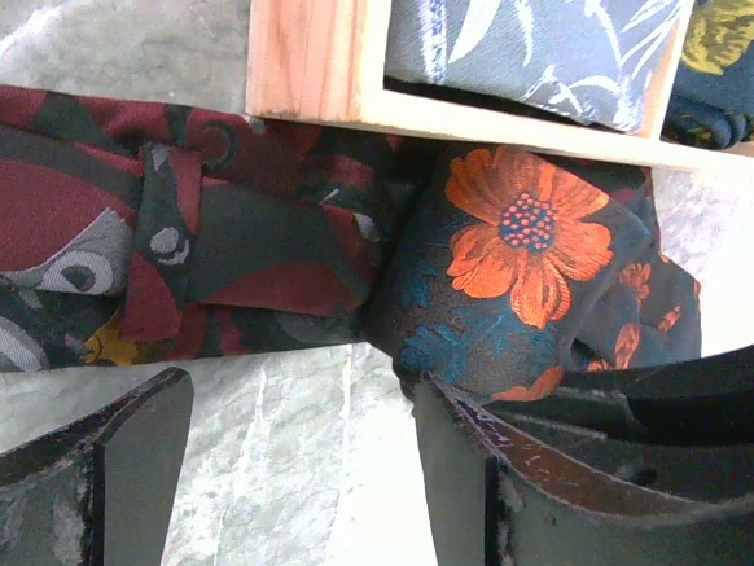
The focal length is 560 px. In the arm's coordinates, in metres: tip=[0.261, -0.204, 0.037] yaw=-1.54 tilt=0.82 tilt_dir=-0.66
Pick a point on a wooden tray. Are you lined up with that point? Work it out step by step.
Wooden tray: pixel (307, 65)
Where the gripper would land, going straight down: (261, 355)
Offset right in the image ≈ -0.003 m
Offset up in the image ≈ 0.077 m
Image right, in the arm's axes = (cos(yaw), sin(yaw)) = (cos(-1.54), sin(-1.54)) = (0.031, -1.000)
Image up, in the arm's axes = (-sin(yaw), cos(yaw)) = (1.000, 0.031)
Move = offset right × image right + offset up × image up = -0.003 × (0.031, -1.000) + 0.077 × (1.000, 0.031) = (0.077, 0.005) m
New position = tip + move = (0.261, -0.204) + (0.077, 0.005) = (0.338, -0.199) m
Length of the move = √(0.077² + 0.005²) = 0.077 m
Lined up (within 0.02 m)? 0.077 ≥ 0.02, so no
